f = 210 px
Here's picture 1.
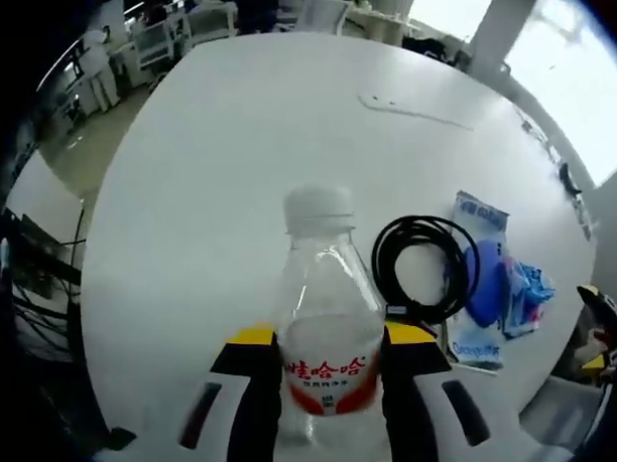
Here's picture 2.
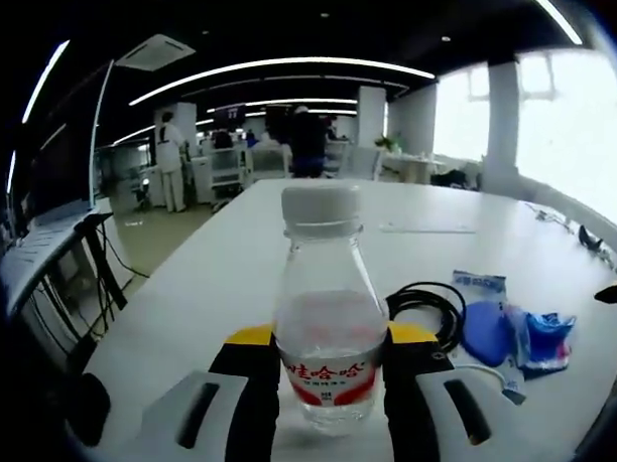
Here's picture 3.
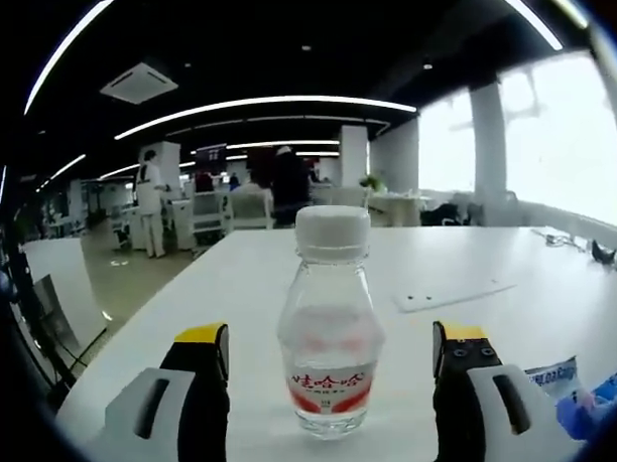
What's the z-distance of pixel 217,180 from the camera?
The image puts pixel 217,180 at a depth of 299.7 cm.
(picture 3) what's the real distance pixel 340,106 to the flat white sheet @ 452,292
Measured in 3D, the distance from pixel 340,106 to the flat white sheet @ 452,292 is 508.9 cm.
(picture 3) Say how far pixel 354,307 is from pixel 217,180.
Straight-line distance, pixel 354,307 to pixel 217,180: 333.5 cm.
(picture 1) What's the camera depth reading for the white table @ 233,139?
Along the camera's viewing axis, the white table @ 233,139 is 25.1 cm out.
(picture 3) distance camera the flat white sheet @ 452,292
Relative to the camera, the flat white sheet @ 452,292 sits at a depth of 31.8 cm.
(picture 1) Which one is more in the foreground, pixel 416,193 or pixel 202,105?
From the camera's viewpoint, the closer of pixel 416,193 and pixel 202,105 is pixel 416,193.
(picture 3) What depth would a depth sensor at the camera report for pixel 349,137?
The camera sees pixel 349,137 at a depth of 530.7 cm.
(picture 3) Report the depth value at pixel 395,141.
Along the camera's viewing axis, pixel 395,141 is 485.8 cm out.
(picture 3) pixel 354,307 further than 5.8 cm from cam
Yes.
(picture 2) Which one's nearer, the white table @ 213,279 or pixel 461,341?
Out of the white table @ 213,279 and pixel 461,341, closest to the camera is pixel 461,341.
